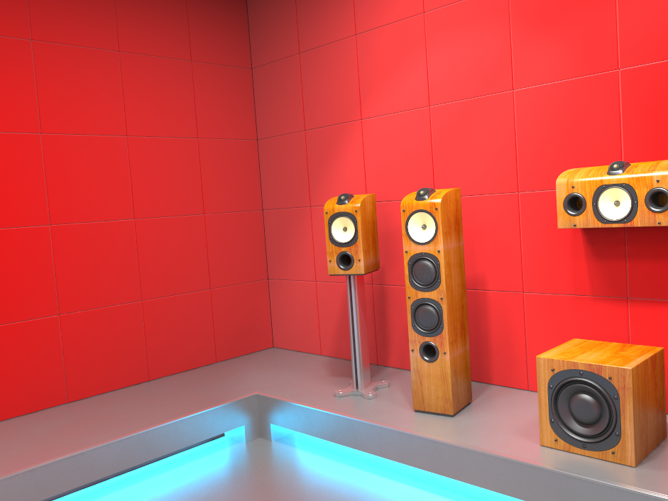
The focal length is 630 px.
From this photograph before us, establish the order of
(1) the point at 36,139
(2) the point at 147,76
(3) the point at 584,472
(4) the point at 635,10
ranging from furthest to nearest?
(2) the point at 147,76 > (1) the point at 36,139 > (4) the point at 635,10 > (3) the point at 584,472

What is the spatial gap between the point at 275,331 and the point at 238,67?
1885 millimetres

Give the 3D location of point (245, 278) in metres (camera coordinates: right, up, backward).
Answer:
(-0.62, -0.20, -4.41)

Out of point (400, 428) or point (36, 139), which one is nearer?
point (400, 428)

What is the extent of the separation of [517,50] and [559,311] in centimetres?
127

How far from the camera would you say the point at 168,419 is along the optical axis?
3121 millimetres

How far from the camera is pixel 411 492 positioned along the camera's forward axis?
271 centimetres

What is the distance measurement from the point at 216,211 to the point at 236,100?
2.59 feet

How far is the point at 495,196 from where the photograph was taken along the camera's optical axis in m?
3.20

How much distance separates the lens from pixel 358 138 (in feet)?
12.5

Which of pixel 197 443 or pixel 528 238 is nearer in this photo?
pixel 528 238

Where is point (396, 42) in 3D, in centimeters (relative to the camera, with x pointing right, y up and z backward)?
(35, 117, -354)

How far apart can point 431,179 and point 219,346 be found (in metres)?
1.85

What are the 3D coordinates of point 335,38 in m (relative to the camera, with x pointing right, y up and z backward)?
(0.01, 1.30, -3.86)

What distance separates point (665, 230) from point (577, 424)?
922mm

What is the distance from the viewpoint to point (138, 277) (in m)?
3.83

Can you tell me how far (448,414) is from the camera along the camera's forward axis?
2.88 m

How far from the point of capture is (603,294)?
287 cm

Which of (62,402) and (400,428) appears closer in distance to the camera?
(400,428)

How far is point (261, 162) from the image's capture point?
176 inches

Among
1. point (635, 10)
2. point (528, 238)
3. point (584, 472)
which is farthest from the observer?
point (528, 238)

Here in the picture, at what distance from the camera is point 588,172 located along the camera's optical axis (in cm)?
267

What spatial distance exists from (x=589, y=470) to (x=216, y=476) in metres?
1.68
